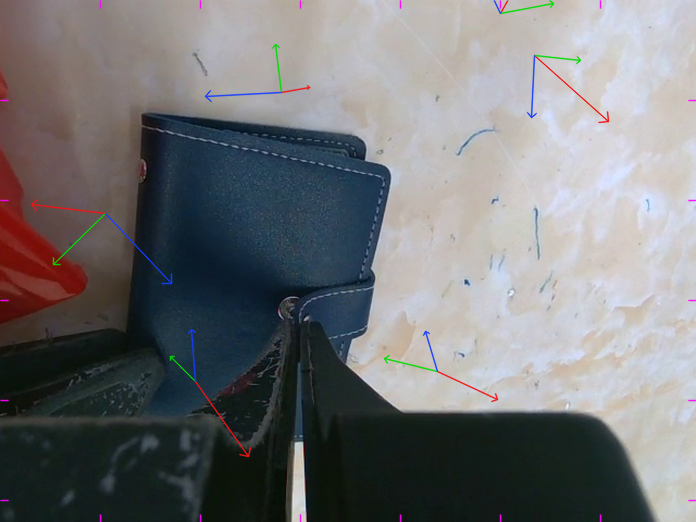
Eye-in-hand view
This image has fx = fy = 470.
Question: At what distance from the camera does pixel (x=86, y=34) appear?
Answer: 0.124 metres

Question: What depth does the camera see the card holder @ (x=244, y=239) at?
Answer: 0.149 metres

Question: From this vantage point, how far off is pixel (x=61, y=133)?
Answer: 0.128 metres

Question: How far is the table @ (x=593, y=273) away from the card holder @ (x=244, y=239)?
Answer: 0.172 metres

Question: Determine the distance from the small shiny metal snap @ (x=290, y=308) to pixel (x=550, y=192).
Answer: 0.124 metres

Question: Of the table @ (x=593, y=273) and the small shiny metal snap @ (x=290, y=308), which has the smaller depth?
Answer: the small shiny metal snap

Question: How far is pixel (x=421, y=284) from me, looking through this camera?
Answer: 0.193 metres

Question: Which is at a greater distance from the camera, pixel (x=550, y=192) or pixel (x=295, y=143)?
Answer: pixel (x=550, y=192)

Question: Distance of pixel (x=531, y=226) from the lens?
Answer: 0.208 metres

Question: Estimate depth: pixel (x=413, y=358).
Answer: 0.203 metres

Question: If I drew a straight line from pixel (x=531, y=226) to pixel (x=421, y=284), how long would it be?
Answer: 0.057 metres

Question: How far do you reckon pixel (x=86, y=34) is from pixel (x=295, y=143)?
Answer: 0.067 metres

